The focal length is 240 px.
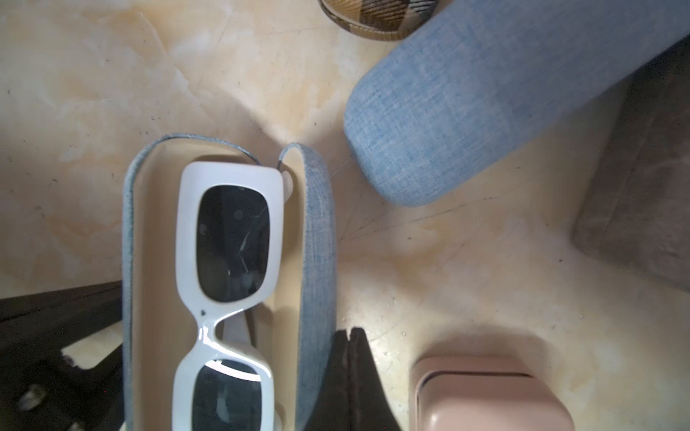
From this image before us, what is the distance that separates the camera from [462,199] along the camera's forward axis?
134 mm

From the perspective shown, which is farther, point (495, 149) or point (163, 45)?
point (163, 45)

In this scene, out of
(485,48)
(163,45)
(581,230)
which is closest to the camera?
(485,48)

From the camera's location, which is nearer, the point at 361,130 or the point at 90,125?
the point at 361,130

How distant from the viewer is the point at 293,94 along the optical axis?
0.139 meters

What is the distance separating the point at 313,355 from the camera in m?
0.085

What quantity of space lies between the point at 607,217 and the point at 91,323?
8.88 inches

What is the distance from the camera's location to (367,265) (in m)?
0.141

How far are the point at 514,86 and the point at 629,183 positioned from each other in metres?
0.065

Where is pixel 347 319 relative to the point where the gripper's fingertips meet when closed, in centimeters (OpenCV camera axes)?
(0.0, 0.8, 4.9)

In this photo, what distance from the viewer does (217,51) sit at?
0.141 meters

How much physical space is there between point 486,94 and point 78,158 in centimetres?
23.1

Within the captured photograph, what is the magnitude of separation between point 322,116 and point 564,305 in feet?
0.548

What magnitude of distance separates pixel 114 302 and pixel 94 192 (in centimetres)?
8.8

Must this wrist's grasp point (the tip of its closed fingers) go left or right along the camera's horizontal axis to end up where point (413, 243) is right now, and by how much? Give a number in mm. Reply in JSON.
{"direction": "right", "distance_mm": 38}

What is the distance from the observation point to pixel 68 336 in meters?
0.092

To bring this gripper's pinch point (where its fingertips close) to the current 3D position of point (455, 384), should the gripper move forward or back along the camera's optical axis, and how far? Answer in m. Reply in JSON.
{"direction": "forward", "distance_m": 0.024}

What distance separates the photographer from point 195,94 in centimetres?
14.3

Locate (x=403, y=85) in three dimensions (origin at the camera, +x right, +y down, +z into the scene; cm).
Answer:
(2.4, -5.0, 10.1)

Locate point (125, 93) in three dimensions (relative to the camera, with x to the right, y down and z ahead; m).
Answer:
(-0.134, -0.068, 0.147)

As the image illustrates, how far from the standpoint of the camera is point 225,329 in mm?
113

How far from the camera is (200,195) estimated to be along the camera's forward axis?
0.099 metres

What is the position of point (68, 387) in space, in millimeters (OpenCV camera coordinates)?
(-123, 72, 107)

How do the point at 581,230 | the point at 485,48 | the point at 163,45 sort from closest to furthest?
1. the point at 485,48
2. the point at 581,230
3. the point at 163,45

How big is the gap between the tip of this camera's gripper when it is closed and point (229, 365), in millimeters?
54

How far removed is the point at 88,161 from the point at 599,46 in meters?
0.267
